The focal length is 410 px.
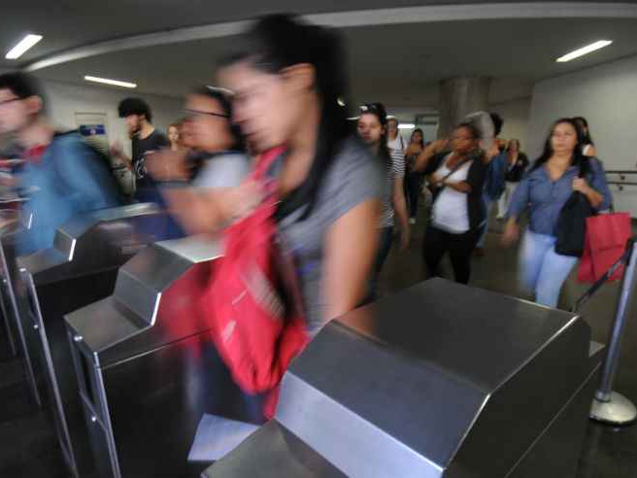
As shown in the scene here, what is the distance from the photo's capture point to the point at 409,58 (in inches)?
281

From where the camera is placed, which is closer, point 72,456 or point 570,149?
point 72,456

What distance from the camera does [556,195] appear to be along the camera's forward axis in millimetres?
2020

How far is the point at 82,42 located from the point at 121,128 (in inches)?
208

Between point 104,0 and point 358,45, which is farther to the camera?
point 358,45

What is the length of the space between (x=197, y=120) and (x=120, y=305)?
0.67m

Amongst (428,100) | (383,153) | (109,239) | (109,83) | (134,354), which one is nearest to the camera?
(134,354)

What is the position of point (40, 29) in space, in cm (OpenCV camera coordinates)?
(-393, -296, 556)

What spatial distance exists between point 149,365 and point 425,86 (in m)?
10.1

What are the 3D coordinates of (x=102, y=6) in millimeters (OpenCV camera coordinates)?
(-2598, -2793, 4772)

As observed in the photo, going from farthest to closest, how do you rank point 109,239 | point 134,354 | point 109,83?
point 109,83 > point 109,239 > point 134,354

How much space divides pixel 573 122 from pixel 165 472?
2.23m

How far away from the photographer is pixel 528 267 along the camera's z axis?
2.16 m

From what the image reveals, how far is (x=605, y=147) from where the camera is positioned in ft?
24.8

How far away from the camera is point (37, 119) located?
148cm

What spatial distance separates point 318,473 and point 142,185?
265cm

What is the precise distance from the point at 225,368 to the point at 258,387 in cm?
44

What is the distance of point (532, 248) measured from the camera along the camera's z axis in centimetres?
213

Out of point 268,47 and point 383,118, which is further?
point 383,118

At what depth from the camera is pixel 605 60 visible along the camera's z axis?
734 centimetres

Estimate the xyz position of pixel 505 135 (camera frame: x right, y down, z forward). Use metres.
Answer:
(5.70, -3.17, 12.87)

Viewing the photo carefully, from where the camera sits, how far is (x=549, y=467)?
57 cm

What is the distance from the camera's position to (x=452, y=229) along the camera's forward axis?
88.1 inches
